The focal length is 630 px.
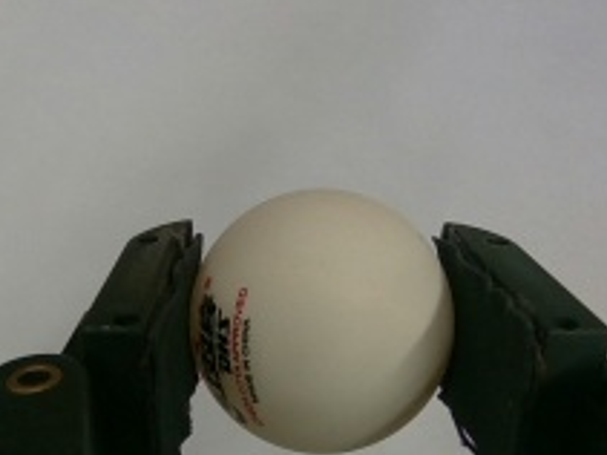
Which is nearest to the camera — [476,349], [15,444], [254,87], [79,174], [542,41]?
[15,444]

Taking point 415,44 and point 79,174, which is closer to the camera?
point 79,174

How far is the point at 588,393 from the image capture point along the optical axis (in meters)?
0.075

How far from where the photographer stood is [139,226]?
0.880 feet

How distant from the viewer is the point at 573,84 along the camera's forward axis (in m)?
0.317

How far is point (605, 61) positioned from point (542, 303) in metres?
0.289

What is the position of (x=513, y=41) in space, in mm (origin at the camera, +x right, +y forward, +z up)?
(104, 325, 93)

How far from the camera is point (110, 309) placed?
0.252 feet

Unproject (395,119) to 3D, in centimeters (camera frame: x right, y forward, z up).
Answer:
(4.3, 30.1, 5.1)

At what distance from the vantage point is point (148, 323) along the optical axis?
7.5 centimetres

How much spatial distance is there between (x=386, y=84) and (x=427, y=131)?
3.1cm

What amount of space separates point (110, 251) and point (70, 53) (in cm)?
10.7

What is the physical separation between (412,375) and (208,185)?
20.8 centimetres

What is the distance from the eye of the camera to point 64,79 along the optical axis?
0.295 metres

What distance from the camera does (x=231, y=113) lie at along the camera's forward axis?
0.965ft

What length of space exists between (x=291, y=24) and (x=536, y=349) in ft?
0.893

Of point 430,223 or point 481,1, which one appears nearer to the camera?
point 430,223

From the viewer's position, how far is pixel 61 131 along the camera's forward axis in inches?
11.15

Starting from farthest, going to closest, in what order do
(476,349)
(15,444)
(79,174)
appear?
(79,174)
(476,349)
(15,444)

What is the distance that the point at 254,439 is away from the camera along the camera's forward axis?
0.237 m

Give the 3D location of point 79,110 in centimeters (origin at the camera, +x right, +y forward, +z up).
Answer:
(-10.6, 28.8, 5.5)

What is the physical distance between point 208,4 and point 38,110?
3.97 inches

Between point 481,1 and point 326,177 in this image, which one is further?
point 481,1
